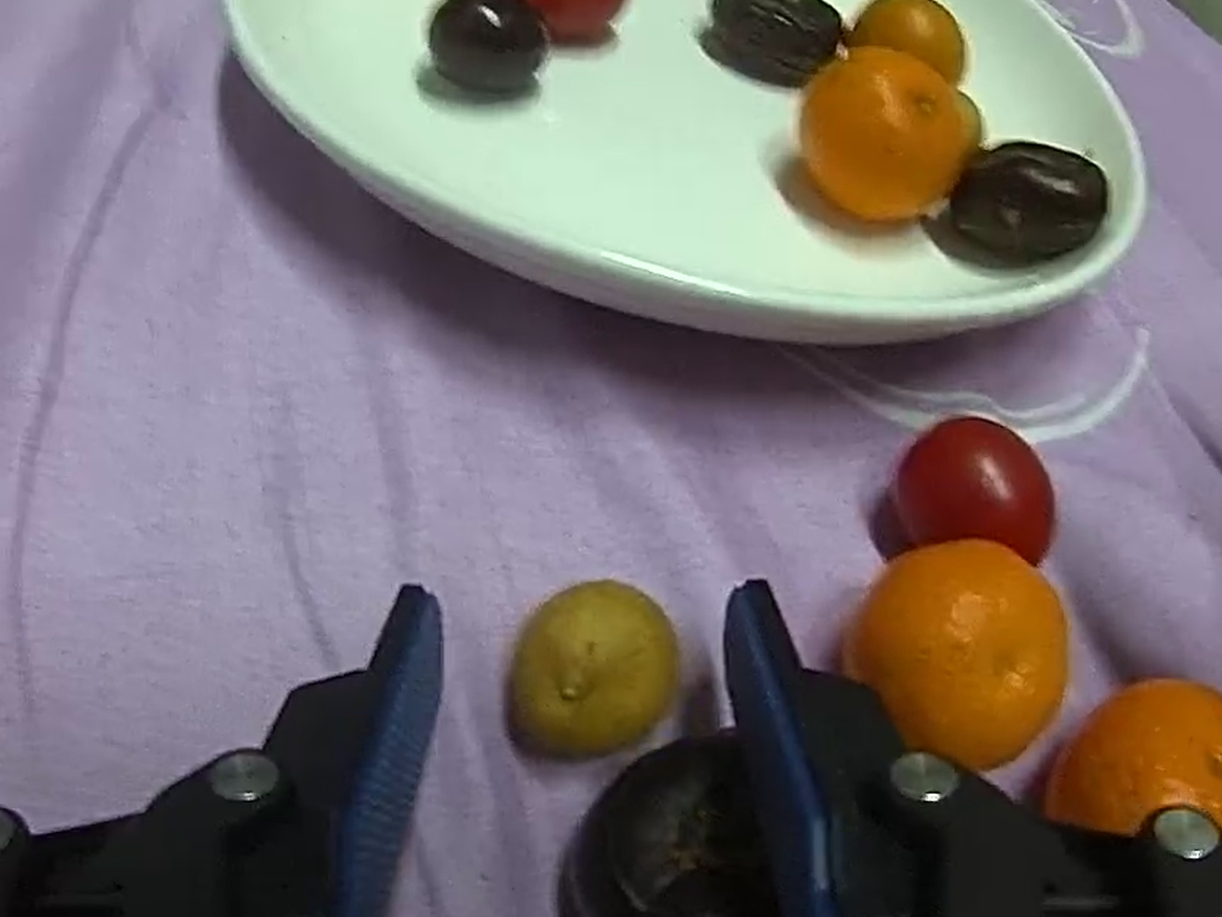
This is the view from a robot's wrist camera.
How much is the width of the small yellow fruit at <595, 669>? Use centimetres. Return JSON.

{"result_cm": 2.4}

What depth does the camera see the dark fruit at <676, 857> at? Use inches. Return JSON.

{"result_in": 3.9}

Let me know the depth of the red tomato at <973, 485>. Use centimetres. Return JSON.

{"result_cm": 14.5}

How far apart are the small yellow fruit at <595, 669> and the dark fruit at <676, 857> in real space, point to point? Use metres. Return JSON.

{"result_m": 0.029}

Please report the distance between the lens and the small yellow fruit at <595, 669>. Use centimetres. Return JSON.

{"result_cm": 11.7}

